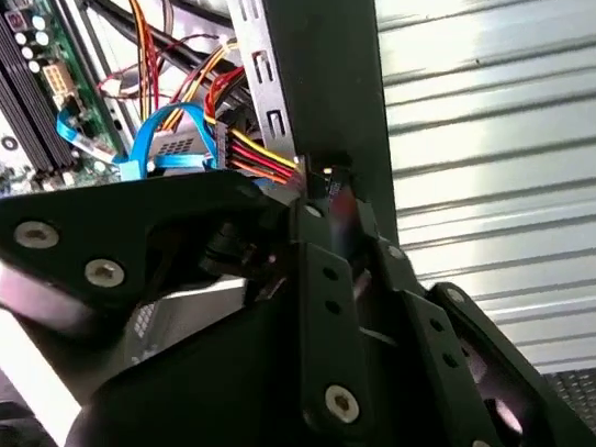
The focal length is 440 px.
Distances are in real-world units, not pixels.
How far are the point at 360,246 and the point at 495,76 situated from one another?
10.42 inches

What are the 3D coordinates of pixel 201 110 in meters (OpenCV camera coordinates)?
(-0.047, -0.055, 0.210)

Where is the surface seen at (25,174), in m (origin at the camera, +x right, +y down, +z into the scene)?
(-0.222, -0.040, 0.349)

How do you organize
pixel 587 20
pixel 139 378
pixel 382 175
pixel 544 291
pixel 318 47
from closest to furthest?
pixel 139 378 → pixel 318 47 → pixel 382 175 → pixel 587 20 → pixel 544 291

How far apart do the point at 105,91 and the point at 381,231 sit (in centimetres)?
23.9

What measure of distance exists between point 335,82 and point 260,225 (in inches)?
2.81

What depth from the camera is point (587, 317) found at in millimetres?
465

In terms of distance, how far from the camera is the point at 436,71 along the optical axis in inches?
12.77

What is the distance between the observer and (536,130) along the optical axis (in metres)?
0.350

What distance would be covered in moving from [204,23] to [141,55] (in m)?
0.073

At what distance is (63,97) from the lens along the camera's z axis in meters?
0.307

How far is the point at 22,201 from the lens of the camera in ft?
0.244

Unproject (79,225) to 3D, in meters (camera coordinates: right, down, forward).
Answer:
(-0.039, 0.000, 0.076)

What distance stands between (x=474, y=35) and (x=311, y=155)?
0.214 m

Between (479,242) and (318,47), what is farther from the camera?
(479,242)

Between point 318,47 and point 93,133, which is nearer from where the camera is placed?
point 318,47

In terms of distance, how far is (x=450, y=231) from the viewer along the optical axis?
405mm

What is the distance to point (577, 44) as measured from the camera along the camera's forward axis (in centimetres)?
31.3

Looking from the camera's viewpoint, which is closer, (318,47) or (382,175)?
(318,47)

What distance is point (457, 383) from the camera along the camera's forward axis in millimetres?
81

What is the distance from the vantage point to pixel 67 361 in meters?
0.066

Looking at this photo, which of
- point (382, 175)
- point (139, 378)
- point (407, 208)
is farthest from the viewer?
point (407, 208)

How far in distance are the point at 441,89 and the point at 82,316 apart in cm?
32.4
